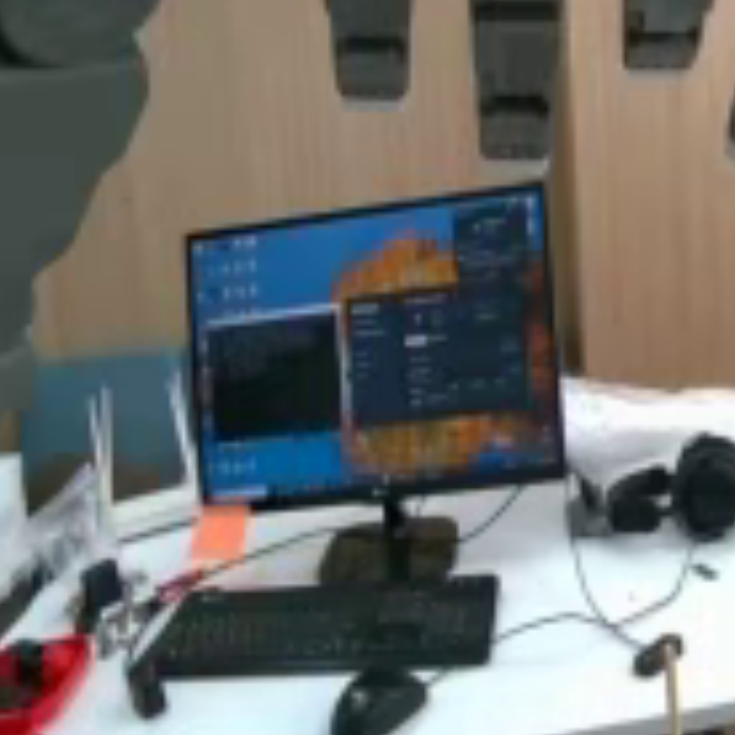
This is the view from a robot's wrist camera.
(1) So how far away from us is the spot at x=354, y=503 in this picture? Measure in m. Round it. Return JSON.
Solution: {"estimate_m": 1.1}
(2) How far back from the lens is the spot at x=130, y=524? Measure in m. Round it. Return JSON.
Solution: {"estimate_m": 1.4}
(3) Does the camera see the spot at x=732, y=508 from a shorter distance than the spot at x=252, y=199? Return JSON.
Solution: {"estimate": true}
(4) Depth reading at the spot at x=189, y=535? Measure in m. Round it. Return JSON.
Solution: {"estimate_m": 1.3}
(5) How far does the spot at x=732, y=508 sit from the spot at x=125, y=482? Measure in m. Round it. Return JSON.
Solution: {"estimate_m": 1.5}
